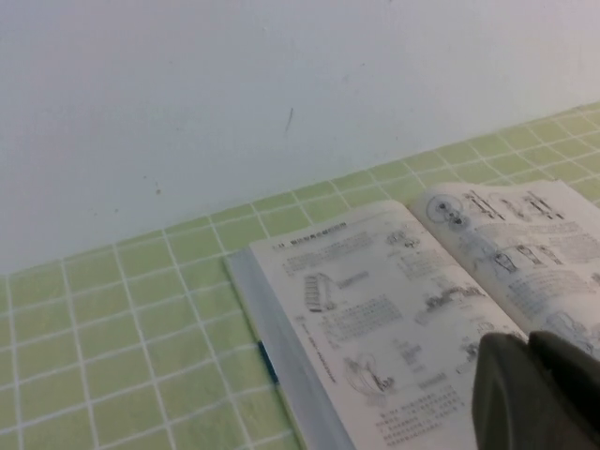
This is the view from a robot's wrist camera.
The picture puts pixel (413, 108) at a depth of 67.0cm.
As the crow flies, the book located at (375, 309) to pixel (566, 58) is 48.0cm.
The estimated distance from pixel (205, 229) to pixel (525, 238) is 33.2cm.
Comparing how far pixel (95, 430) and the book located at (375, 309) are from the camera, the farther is the book located at (375, 309).
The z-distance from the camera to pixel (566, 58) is 74.2cm.
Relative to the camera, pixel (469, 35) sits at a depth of 63.9cm.
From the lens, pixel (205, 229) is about 61.0cm away.
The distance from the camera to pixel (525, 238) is 58.0cm.
